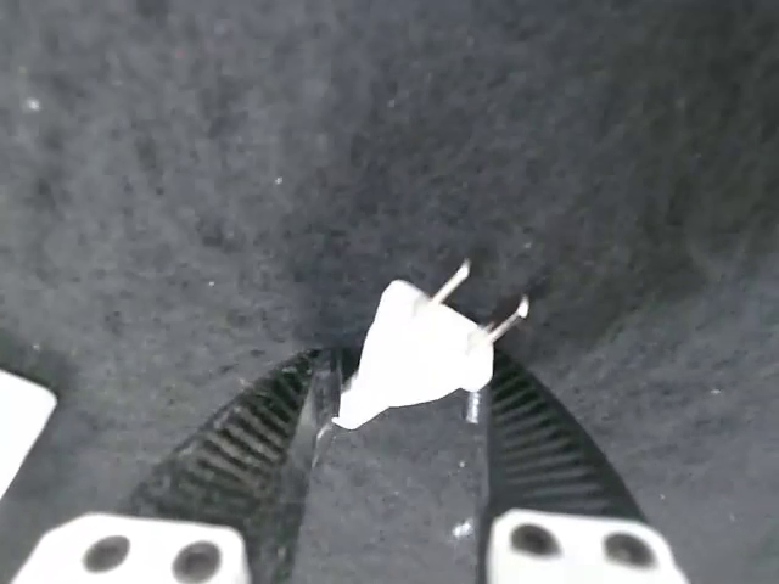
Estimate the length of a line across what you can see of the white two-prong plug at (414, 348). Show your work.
Actual size ≈ 2.6 cm
Edge pixels: (370, 327), (488, 383)
Apparent size = √((488 - 370)² + (383 - 327)²) = 131 px
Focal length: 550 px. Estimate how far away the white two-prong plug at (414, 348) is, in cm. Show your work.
Distance = focal length · actual size / apparent size = 550 · 2.6 / 131 = 10.9 cm
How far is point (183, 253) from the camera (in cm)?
10.0
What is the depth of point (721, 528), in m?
0.157
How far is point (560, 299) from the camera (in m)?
0.108
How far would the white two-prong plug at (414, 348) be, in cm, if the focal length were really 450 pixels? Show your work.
Distance = focal length · actual size / apparent size = 450 · 2.6 / 131 = 8.9 cm
